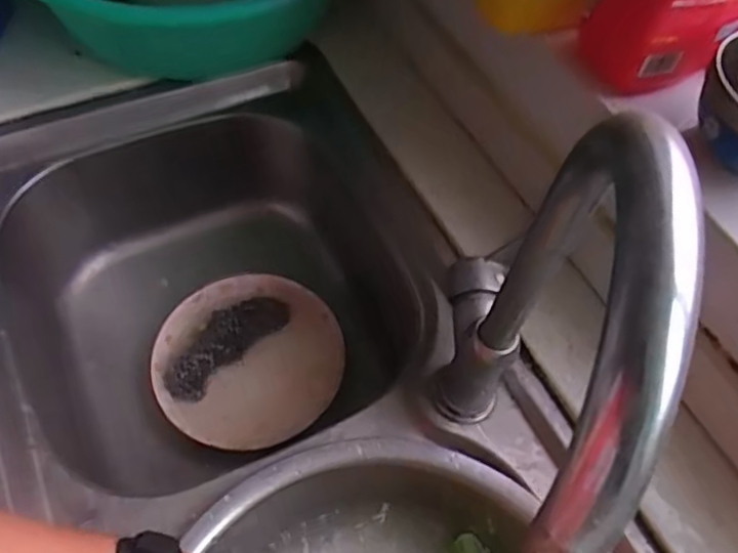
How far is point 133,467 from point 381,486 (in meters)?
0.307

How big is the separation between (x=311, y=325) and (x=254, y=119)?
22.3 centimetres

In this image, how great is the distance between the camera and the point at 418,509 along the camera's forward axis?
49.9 centimetres

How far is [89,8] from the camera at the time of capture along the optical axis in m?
0.517

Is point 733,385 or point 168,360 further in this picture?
point 168,360

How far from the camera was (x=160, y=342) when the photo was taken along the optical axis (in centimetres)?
66.5

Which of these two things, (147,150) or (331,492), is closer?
(331,492)

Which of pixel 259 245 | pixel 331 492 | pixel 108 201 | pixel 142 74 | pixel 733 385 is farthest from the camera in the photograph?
pixel 259 245

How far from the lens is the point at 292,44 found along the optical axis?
0.639 metres

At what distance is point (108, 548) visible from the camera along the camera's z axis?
33.4cm

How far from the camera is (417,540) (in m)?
0.503

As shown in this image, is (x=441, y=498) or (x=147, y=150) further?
(x=147, y=150)

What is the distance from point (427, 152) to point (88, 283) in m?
0.396

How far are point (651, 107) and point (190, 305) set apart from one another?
19.09 inches

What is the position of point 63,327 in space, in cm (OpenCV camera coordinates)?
(-32.5, 5.4, 67.6)

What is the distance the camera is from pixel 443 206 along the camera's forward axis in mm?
583

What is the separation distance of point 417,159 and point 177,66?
0.243 m

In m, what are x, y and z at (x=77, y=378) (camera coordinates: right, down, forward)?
(-0.307, 0.107, 0.669)

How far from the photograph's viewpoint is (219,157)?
26.83 inches

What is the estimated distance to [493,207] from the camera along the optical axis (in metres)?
0.577

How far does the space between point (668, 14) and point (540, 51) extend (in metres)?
0.108

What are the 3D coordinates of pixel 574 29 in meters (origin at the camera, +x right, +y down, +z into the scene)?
(0.159, -0.191, 0.491)

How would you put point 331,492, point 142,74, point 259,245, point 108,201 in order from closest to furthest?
point 331,492 → point 142,74 → point 108,201 → point 259,245
